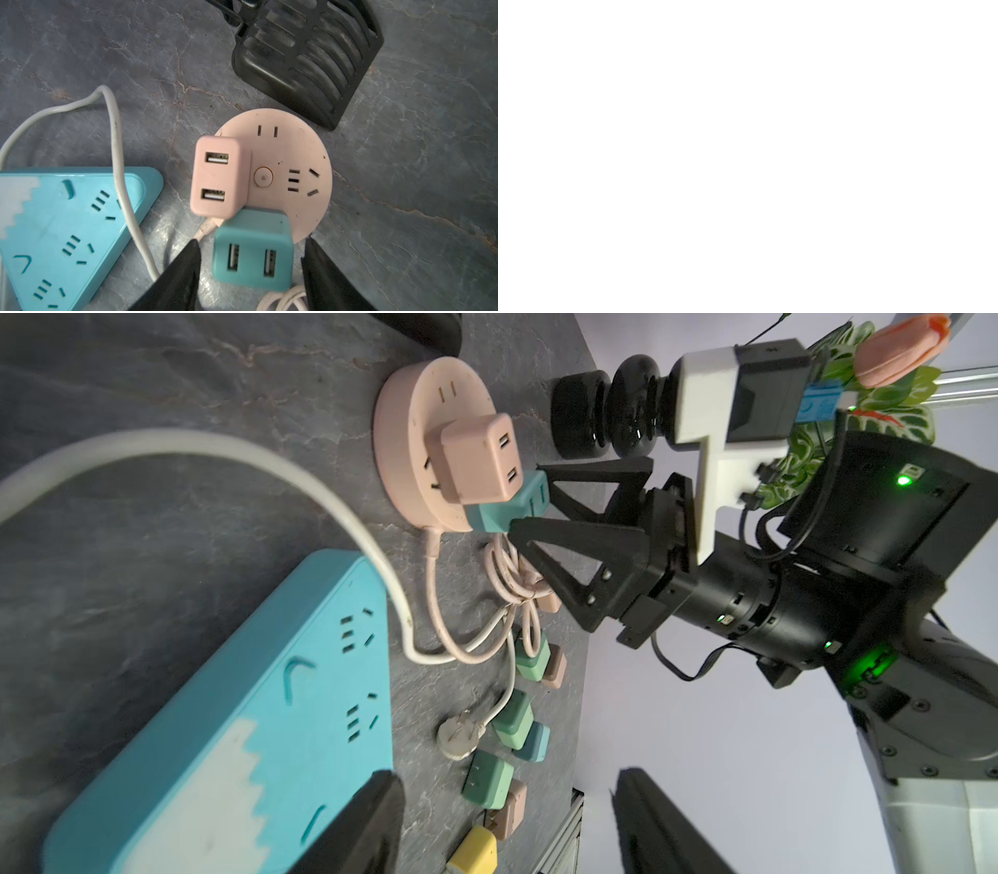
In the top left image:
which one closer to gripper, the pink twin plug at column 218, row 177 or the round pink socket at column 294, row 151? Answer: the pink twin plug
